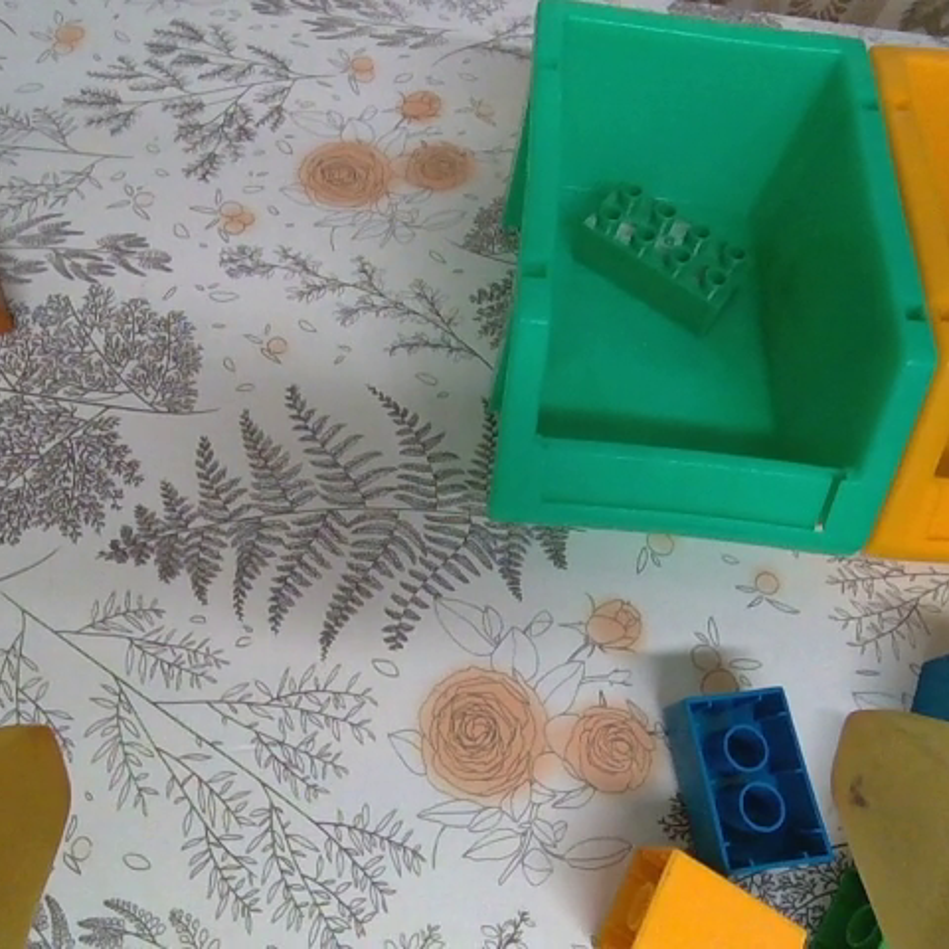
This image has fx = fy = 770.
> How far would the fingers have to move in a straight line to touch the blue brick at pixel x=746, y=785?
About 16.3 centimeters straight-line.
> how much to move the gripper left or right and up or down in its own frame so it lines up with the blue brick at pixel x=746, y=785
The gripper should go 8.8 centimeters right and 10.5 centimeters down.
